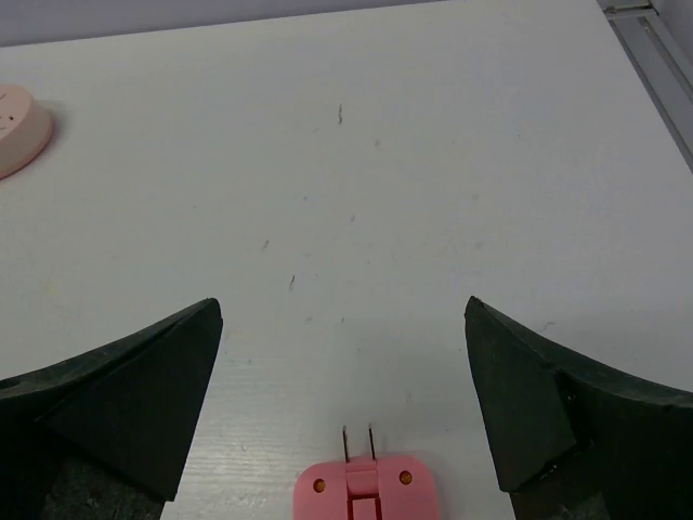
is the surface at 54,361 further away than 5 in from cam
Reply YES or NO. YES
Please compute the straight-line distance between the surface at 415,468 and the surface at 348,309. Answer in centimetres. Looks like 9.7 cm.
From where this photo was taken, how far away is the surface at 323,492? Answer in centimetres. Around 19.1 cm.
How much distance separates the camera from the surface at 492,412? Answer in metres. 0.118 m or so.
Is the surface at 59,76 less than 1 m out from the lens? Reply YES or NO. YES
